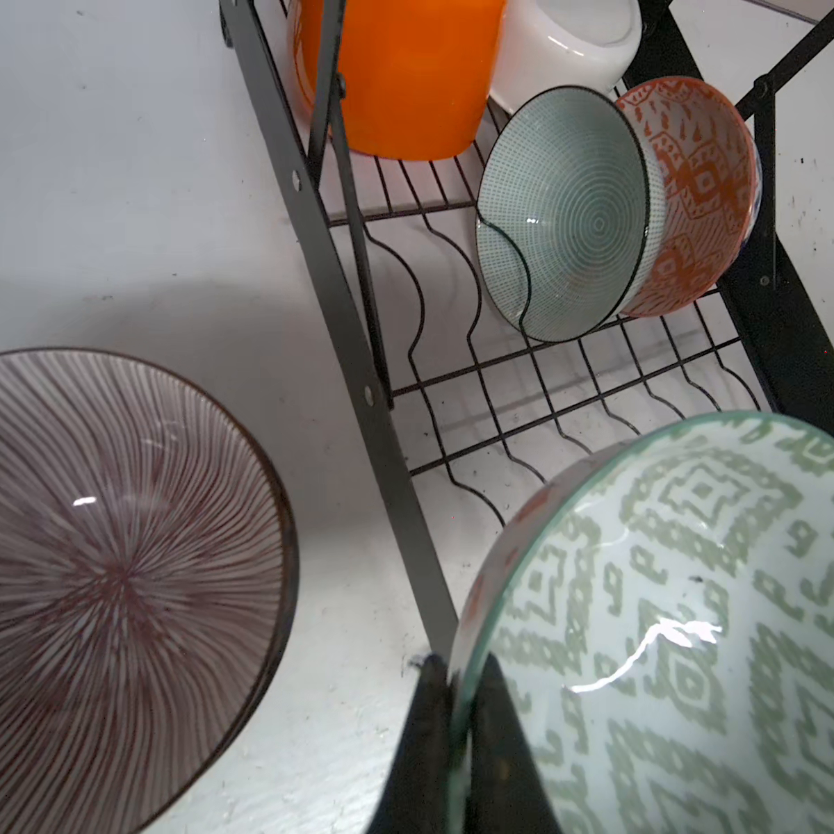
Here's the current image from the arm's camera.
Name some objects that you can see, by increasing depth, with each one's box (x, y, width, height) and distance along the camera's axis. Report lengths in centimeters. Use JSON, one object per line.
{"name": "orange cup", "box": [289, 0, 216, 161], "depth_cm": 22.4}
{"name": "orange patterned bowl", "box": [617, 76, 144, 241], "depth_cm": 24.0}
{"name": "white cup", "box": [491, 0, 150, 112], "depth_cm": 26.6}

